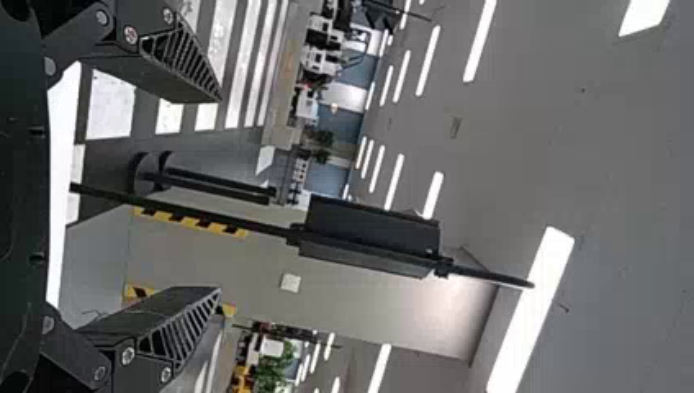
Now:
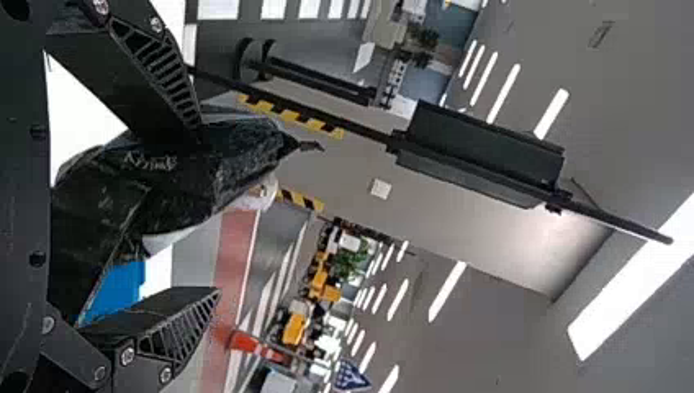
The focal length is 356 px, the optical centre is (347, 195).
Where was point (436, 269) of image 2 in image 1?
[361, 356]
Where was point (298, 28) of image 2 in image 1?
[195, 139]
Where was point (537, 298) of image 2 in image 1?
[456, 366]
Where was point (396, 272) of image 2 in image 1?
[326, 372]
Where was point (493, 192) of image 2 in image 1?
[389, 267]
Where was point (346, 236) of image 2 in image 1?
[267, 341]
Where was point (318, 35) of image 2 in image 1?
[216, 143]
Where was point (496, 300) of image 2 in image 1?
[424, 376]
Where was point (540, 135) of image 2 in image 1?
[428, 212]
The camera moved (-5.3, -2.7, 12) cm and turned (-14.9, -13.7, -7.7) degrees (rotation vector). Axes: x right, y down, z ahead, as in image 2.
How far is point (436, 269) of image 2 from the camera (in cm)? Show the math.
Same point in image 1: (361, 356)
Lens distortion: small
Corrected for the turn = (361, 356) rotated by (14.9, 13.7, 7.7) degrees = (429, 263)
Parallax in x = 429 - 436 = -7 px, too small to triangulate
Depth by eye: about 618.6 cm
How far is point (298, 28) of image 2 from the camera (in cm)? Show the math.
Same point in image 1: (195, 139)
Lens distortion: small
Corrected for the turn = (195, 139) rotated by (14.9, 13.7, 7.7) degrees = (295, 30)
Parallax in x = 295 - 298 = -3 px, too small to triangulate
Depth by eye: about 309.9 cm
